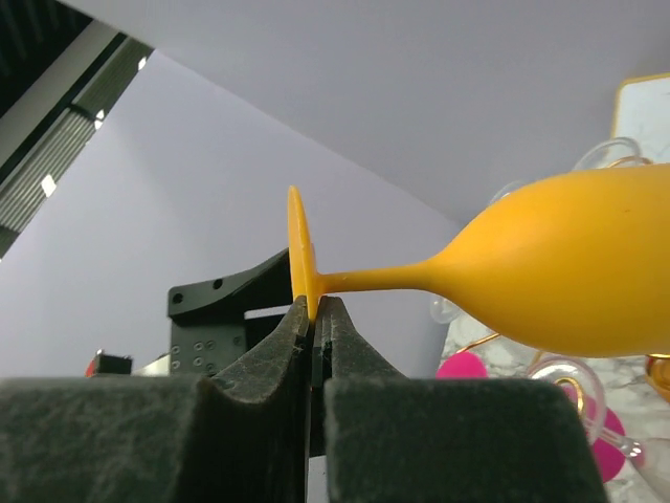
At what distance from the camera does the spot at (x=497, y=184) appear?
982 millimetres
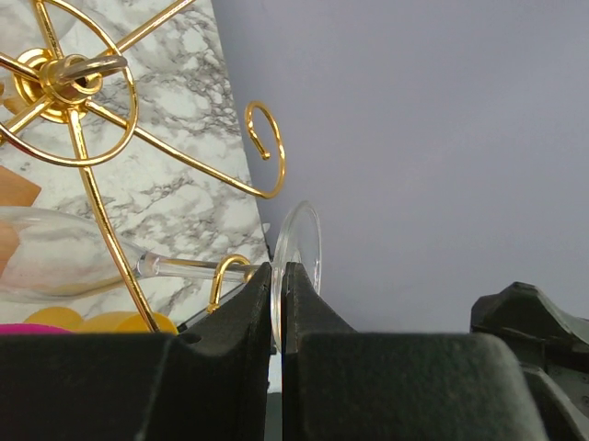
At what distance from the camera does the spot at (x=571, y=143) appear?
488 millimetres
